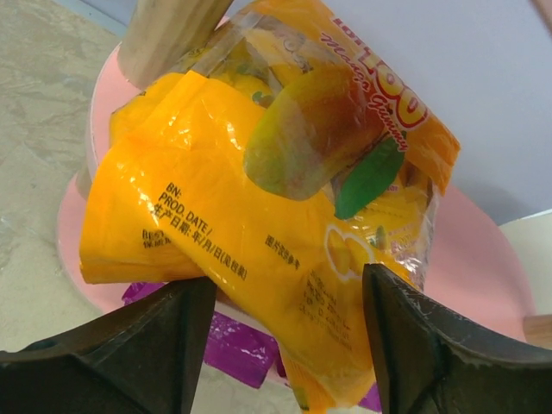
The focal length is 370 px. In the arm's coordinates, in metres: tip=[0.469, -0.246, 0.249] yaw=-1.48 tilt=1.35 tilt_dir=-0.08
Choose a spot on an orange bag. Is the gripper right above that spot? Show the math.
Orange bag: pixel (266, 198)
Going straight down, the gripper lands at: (289, 273)
Offset right in the image ≈ -0.032 m
Offset up in the image ≈ 0.010 m
Image right, in the arm's axes = (cos(yaw), sin(yaw)) = (cos(-1.48), sin(-1.48)) = (0.091, -0.996)
Image up, in the arm's axes = (-sin(yaw), cos(yaw)) = (0.996, 0.091)
Move = offset right * image right + offset up * image up = -0.032 * (0.091, -0.996) + 0.010 * (0.996, 0.091) = (0.007, 0.033) m
New position = tip + move = (0.469, -0.246) + (0.007, 0.033) = (0.476, -0.213) m
Distance to move = sqrt(0.007^2 + 0.033^2) = 0.034 m
Lined up (within 0.02 m)? 0.034 >= 0.02, so no
